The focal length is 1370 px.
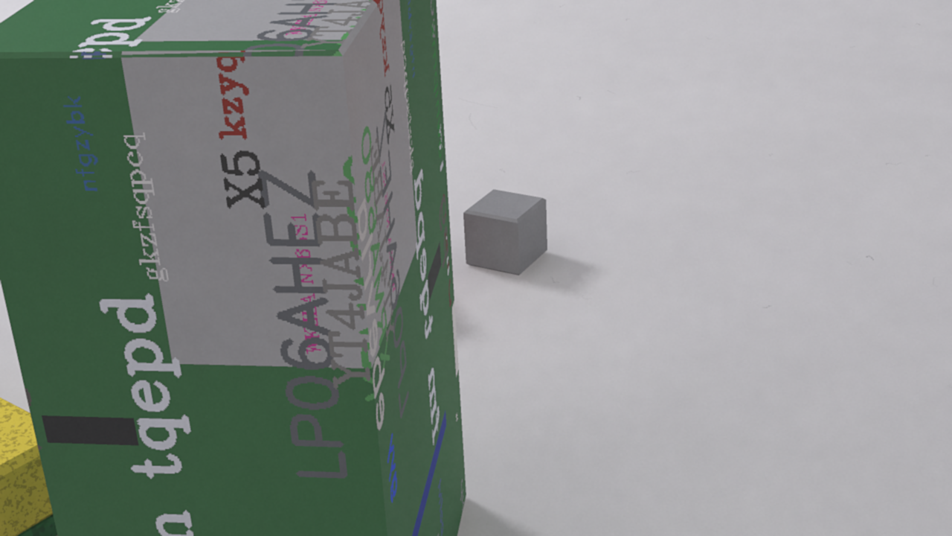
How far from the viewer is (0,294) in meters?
0.493

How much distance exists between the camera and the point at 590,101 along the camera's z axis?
645 millimetres

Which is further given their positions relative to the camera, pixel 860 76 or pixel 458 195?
pixel 860 76

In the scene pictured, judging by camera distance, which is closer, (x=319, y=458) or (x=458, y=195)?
(x=319, y=458)

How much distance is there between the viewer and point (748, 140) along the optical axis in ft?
1.943

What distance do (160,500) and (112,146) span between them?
73 mm

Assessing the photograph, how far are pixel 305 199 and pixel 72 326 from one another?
0.172ft

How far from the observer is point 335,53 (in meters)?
0.219

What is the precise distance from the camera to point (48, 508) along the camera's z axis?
1.173 ft

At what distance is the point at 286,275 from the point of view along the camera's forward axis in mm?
238

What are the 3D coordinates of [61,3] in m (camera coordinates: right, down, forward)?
(-0.076, -0.049, 0.253)

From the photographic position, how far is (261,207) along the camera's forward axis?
23.3 cm

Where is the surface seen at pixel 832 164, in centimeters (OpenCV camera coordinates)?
(14.6, -4.2, 56.4)

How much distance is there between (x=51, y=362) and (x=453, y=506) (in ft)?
0.412

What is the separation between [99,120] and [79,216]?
0.061ft

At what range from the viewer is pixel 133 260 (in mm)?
241

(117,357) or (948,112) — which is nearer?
(117,357)
